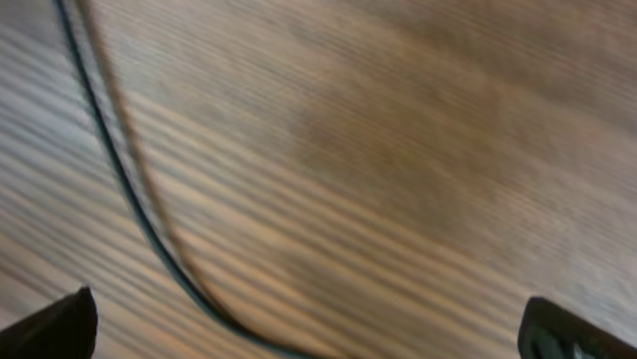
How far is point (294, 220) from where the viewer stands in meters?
0.136

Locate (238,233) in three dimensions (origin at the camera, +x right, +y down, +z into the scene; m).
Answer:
(-0.026, 0.017, 0.145)

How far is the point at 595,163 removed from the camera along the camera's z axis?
0.338 ft

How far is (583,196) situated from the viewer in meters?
0.107

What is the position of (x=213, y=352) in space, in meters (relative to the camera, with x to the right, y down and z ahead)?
(-0.041, 0.067, 0.174)

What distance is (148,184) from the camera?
0.484ft

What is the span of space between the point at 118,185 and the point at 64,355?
7.8 centimetres

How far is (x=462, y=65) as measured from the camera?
0.102 meters

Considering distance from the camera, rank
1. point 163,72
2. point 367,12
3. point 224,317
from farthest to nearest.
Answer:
point 224,317
point 163,72
point 367,12

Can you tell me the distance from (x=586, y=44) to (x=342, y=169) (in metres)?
0.064

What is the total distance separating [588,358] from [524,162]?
4.7cm

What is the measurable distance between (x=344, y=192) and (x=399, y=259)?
26 millimetres

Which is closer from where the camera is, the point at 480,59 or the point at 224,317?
the point at 480,59

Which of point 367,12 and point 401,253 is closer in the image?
point 367,12

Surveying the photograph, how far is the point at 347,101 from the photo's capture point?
11.4 cm

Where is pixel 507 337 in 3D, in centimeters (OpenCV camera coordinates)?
(5.4, 4.5, 13.0)

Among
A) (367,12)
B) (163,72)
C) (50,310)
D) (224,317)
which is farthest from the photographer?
(224,317)

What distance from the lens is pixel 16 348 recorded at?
7.0 cm

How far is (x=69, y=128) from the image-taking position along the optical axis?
14.8cm

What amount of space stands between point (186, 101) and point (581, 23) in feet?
0.335

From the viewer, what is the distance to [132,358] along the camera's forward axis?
0.632ft

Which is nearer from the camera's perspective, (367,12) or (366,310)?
(367,12)

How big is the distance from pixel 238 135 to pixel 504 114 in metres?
0.072
